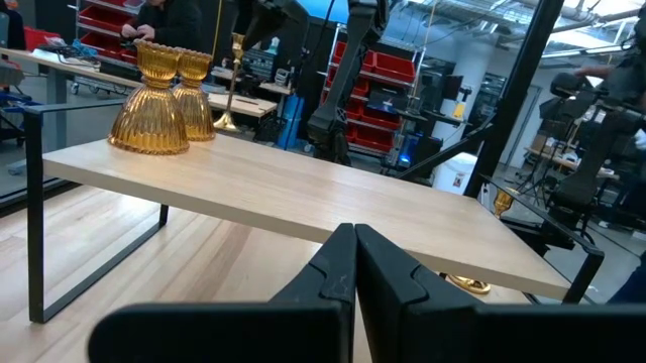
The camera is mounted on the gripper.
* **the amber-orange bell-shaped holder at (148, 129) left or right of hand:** left
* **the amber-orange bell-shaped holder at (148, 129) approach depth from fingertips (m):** 0.188
